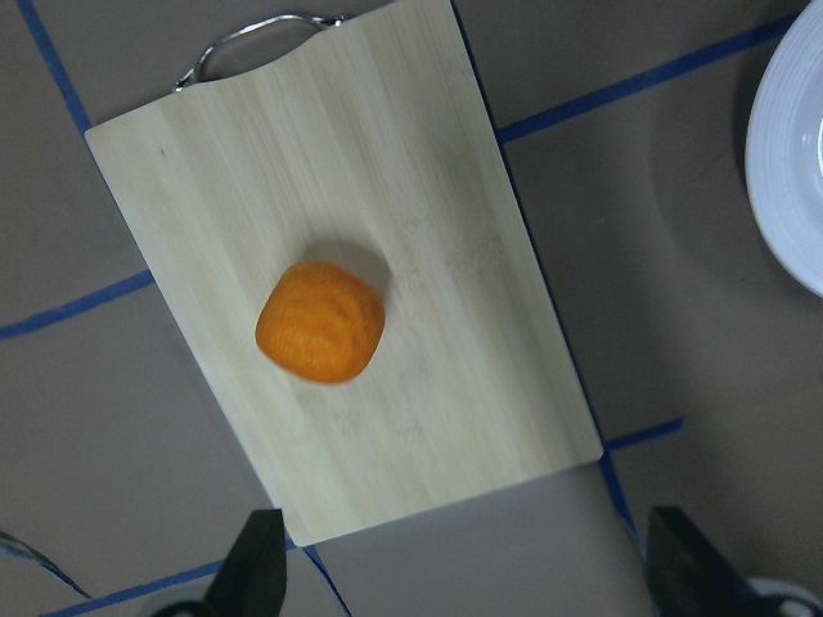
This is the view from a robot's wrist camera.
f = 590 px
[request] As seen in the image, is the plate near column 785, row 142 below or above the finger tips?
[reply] Above.
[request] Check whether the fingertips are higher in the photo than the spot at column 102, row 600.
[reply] Yes.
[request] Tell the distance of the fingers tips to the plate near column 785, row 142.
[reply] 11.4 inches.
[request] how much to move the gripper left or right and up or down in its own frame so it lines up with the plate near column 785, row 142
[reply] Right 7.5 inches, up 5.2 inches.
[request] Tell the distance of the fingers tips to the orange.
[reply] 6.8 inches.
